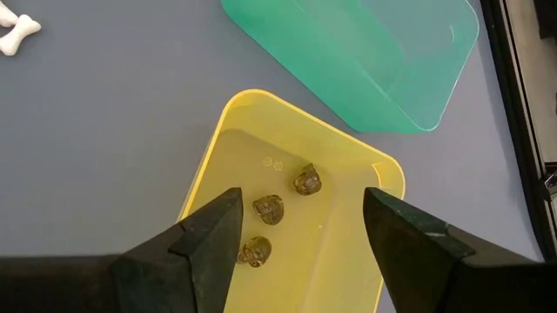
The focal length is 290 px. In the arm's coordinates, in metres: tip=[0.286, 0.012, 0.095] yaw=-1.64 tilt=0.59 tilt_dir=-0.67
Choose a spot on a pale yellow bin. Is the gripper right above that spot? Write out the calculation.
Pale yellow bin: at (318, 276)
Going straight down, the gripper lands at: (241, 197)
Error right in the picture ≈ 0.059 m
Error up in the picture ≈ -0.059 m
Picture right, in the arm's axes = (cos(yaw), sin(yaw)) = (cos(-1.64), sin(-1.64)) = (-0.069, -0.998)
Picture up, in the arm's axes = (-sin(yaw), cos(yaw)) = (0.998, -0.069)
Move = error right × picture right + error up × picture up = 0.059 × (-0.069, -0.998) + (-0.059) × (0.998, -0.069) = (-0.063, -0.055) m
New position = tip + move = (0.286, 0.012) + (-0.063, -0.055) = (0.223, -0.043) m
Distance to move = √((-0.063)² + (-0.055)²) = 0.084 m
Lined up (within 0.02 m)? 0.084 ≥ 0.02, so no
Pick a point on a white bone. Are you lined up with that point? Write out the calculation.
White bone: at (28, 26)
Going straight down, the gripper lands at: (241, 197)
Error right in the picture ≈ -0.128 m
Error up in the picture ≈ 0.095 m
Picture right, in the arm's axes = (cos(yaw), sin(yaw)) = (cos(-1.64), sin(-1.64)) = (-0.069, -0.998)
Picture up, in the arm's axes = (-sin(yaw), cos(yaw)) = (0.998, -0.069)
Move = error right × picture right + error up × picture up = -0.128 × (-0.069, -0.998) + 0.095 × (0.998, -0.069) = (0.104, 0.121) m
New position = tip + move = (0.286, 0.012) + (0.104, 0.121) = (0.390, 0.133) m
Distance to move = √(0.104² + 0.121²) = 0.160 m
Lined up (within 0.02 m)? 0.160 ≥ 0.02, so no
